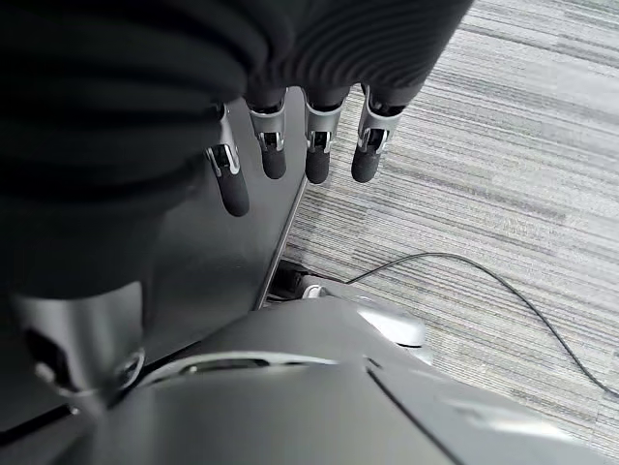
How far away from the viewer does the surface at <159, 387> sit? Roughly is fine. 11 cm
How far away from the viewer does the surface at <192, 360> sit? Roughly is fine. 16 cm
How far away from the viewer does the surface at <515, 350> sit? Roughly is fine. 51 cm
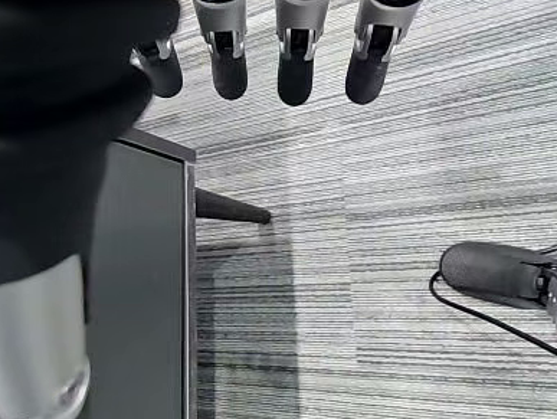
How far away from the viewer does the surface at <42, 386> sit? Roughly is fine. 7 cm
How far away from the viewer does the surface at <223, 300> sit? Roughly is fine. 69 cm
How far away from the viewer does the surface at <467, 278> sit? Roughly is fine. 53 cm
